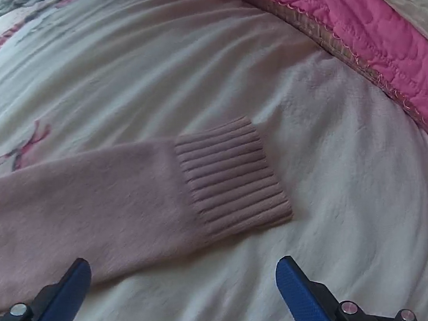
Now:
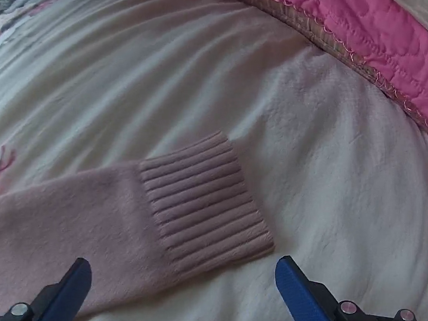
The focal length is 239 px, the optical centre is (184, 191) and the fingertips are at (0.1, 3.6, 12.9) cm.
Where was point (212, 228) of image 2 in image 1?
[239, 196]
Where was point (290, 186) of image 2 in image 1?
[304, 165]
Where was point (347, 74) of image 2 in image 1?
[353, 76]
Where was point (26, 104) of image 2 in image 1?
[60, 85]
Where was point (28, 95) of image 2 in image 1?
[62, 77]
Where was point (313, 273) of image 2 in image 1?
[326, 241]
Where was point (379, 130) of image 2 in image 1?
[381, 124]
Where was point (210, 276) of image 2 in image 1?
[237, 239]
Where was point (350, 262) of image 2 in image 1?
[357, 232]
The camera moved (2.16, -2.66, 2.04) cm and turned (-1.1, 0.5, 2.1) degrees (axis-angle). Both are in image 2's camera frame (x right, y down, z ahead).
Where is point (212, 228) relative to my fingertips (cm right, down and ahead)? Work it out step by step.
Match in image 1: (239, 196)
Lens distortion: small
Without the rotation = (239, 196) rotated by (1.1, -0.5, -2.1) degrees = (237, 189)
Parallax in y = 189 − 228 = -39 px
Pixels from centre = 189 − 191 = -2 px
Depth = (focal length × move down − pixels from centre × move ahead) ÷ parallax = (239 × (-2.66) − (-2) × 2.04) ÷ (-39) = (-635.74 − (-4.08)) ÷ (-39) = -631.66 ÷ (-39) = 16.2 cm
Right of the camera = (x − centre x) × depth ÷ focal length = (212 − 184) × 16.2 ÷ 239 = 1.9 cm
Down from the camera = (y − centre y) × depth ÷ focal length = (228 − 191) × 16.2 ÷ 239 = 2.5 cm
Offset = (right, down, depth) − fingertips = (1.9, 2.5, 16.2) − (0.1, 3.6, 12.9) = (1.8, -1.1, 3.3) cm
Between the fingers? no
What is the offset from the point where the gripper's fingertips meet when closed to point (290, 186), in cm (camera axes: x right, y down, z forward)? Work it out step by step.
Match in image 1: (304, 165)
Lens distortion: too large to triangulate
Depth ≈ 17.0 cm
Right of the camera ≈ 8.1 cm
Down from the camera ≈ -0.4 cm
Offset = (right, down, depth) − fingertips = (8.1, -0.4, 17.0) − (0.1, 3.6, 12.9) = (8.0, -4.0, 4.1) cm
Between the fingers? no
